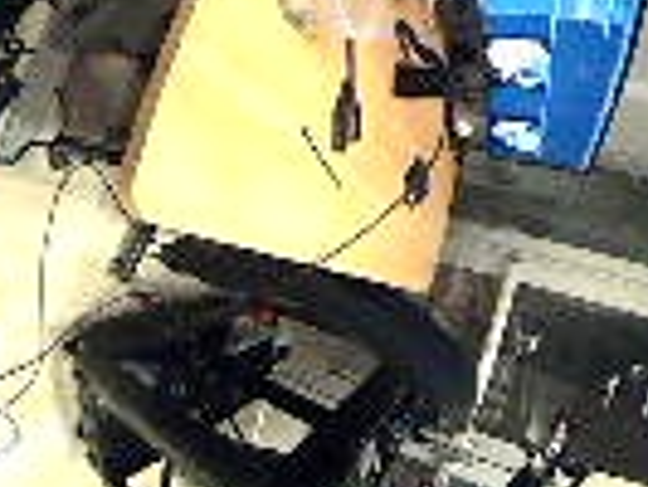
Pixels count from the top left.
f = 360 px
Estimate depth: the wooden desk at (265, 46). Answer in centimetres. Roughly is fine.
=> 35
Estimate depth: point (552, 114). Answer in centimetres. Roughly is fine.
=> 100
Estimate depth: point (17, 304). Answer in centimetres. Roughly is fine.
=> 75
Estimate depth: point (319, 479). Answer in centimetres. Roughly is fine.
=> 54
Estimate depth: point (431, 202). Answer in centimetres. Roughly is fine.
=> 109
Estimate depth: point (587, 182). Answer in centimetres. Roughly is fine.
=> 145
